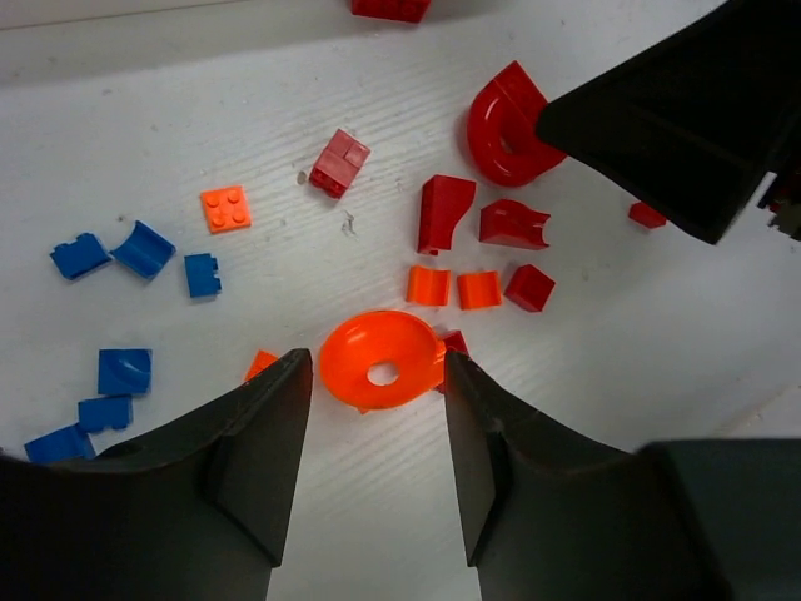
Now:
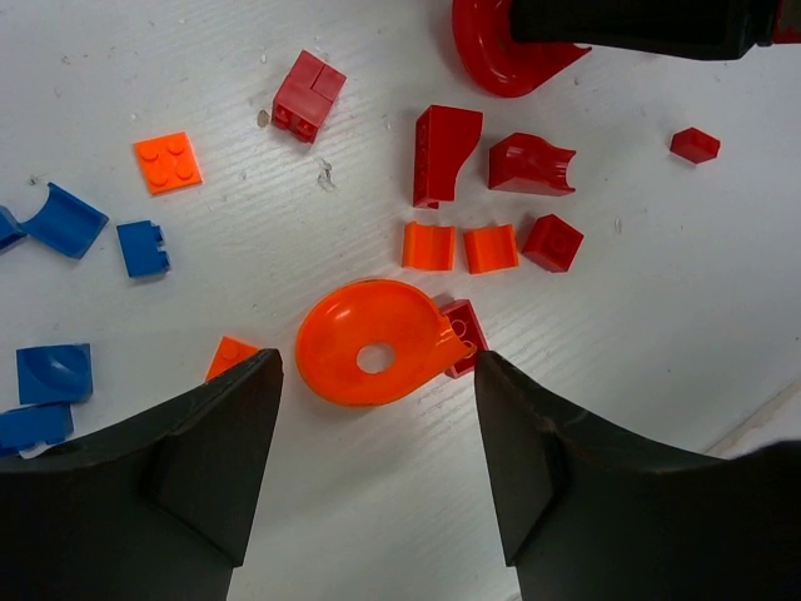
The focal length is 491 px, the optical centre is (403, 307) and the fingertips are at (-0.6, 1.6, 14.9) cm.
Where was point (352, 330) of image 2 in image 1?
[365, 350]
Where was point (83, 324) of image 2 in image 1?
[149, 333]
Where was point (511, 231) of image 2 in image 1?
[496, 276]
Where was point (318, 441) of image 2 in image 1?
[335, 443]
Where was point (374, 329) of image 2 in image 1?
[383, 350]
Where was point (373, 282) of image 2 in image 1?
[383, 312]
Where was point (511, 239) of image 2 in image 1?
[496, 283]
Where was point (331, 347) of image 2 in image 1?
[348, 362]
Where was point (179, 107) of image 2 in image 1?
[238, 166]
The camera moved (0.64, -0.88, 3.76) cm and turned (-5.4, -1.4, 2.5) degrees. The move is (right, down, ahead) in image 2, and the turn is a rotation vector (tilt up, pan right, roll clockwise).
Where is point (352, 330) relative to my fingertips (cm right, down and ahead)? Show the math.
In image 1: (365, 350)
Lens distortion: small
With the camera's turn undone = (365, 350) rotated by (5.4, 1.4, -2.5) degrees = (378, 305)
Shift in x = 378 - 352 = 26 px
Pixels from centre = 378 - 403 = -25 px
Depth = (focal length * move right - pixels from centre * move ahead) / shift = (491 * 0.64 - (-25) * 3.76) / 26 = (314.24 - (-94)) / 26 = 408.24 / 26 = 15.7 cm
Right of the camera = (x - centre x) * depth / focal length = (352 - 403) * 15.7 / 491 = -1.6 cm
Down from the camera = (y - centre y) * depth / focal length = (330 - 307) * 15.7 / 491 = 0.7 cm
Offset = (right, down, depth) - fingertips = (-1.6, 0.7, 15.7) - (-0.6, 1.6, 14.9) = (-1.0, -0.9, 0.8) cm
Between the fingers? maybe
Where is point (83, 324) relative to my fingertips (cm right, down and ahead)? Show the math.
In image 1: (149, 333)
Lens distortion: small
With the camera's turn undone = (149, 333) rotated by (5.4, 1.4, -2.5) degrees = (165, 297)
Shift in x = 165 - 83 = 82 px
Pixels from centre = 165 - 403 = -238 px
Depth = (focal length * move right - pixels from centre * move ahead) / shift = (491 * 0.64 - (-238) * 3.76) / 82 = (314.24 - (-894.88)) / 82 = 1209.12 / 82 = 14.7 cm
Right of the camera ≈ -9.7 cm
Down from the camera ≈ 0.5 cm
Offset = (right, down, depth) - fingertips = (-9.7, 0.5, 14.7) - (-0.6, 1.6, 14.9) = (-9.1, -1.1, -0.2) cm
Between the fingers? no
